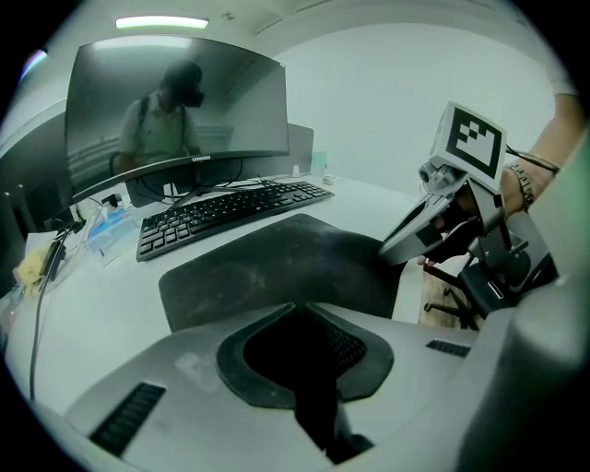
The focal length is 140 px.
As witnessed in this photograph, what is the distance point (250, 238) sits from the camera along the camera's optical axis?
194 millimetres

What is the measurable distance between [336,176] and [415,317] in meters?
0.826

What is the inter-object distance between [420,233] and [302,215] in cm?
19.9

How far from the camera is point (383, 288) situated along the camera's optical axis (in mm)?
129

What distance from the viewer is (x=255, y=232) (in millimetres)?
207

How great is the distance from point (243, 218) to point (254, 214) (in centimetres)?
2.2

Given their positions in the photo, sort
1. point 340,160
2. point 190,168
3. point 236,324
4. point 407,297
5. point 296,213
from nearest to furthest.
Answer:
point 236,324, point 407,297, point 296,213, point 190,168, point 340,160

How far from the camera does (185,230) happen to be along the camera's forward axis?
6.78 inches

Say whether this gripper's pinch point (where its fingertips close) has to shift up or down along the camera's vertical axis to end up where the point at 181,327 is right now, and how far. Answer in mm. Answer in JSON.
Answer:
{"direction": "down", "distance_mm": 39}

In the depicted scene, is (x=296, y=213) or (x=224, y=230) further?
(x=296, y=213)

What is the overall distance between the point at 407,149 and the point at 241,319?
0.887 metres

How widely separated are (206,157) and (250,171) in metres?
0.234

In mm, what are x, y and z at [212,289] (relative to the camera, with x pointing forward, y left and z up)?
(118, 83, -52)

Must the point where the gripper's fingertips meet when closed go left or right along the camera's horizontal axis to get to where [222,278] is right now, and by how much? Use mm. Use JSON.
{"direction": "left", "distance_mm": 85}

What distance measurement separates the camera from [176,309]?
0.093 meters

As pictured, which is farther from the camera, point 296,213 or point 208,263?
point 296,213

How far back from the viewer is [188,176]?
0.334 metres

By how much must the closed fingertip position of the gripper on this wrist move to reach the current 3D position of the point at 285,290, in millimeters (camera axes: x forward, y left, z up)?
(16, 20, 1)

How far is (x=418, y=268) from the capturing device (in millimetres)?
157

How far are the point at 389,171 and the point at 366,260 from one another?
718 millimetres

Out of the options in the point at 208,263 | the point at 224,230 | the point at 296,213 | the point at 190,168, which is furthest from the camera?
the point at 190,168

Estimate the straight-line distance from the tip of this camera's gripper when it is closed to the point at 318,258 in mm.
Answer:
65

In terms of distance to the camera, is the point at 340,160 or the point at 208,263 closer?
the point at 208,263

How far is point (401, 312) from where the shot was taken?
0.348 feet

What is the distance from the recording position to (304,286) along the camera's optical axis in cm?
13.1

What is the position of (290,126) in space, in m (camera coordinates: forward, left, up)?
(0.525, 0.031, 0.484)

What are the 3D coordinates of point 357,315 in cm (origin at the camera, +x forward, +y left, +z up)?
(7.6, -3.7, -5.0)
